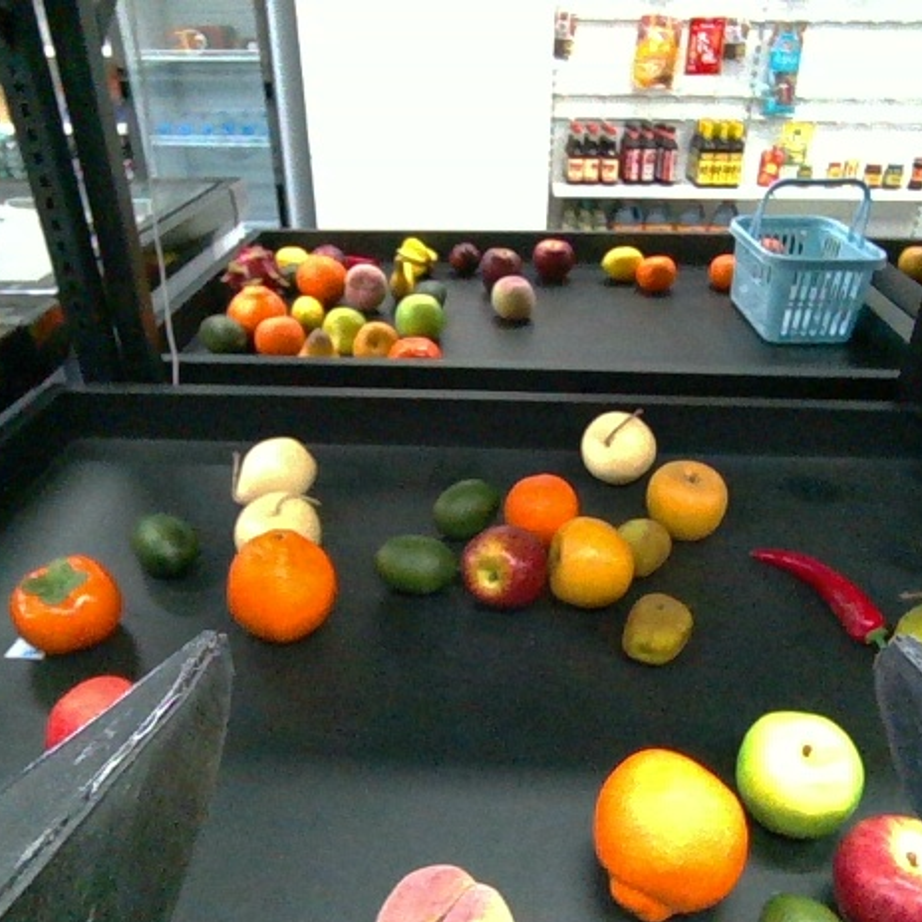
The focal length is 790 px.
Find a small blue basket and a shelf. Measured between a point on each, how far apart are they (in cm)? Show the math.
Small blue basket: at (807, 277), depth ≈ 131.3 cm
Shelf: at (442, 696), depth ≈ 66.4 cm
Gap in the image plane ≈ 77.9 cm
Depth gap = 131.3 - 66.4 = 64.9 cm
Straight-line distance = √(gap in the image plane² + depth gap²) = √(77.9² + 64.9²) = 101.4 cm
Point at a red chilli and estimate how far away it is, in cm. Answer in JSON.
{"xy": [843, 597], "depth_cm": 74.6}
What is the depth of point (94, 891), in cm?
7.1
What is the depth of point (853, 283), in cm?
131.6
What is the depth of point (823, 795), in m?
0.529
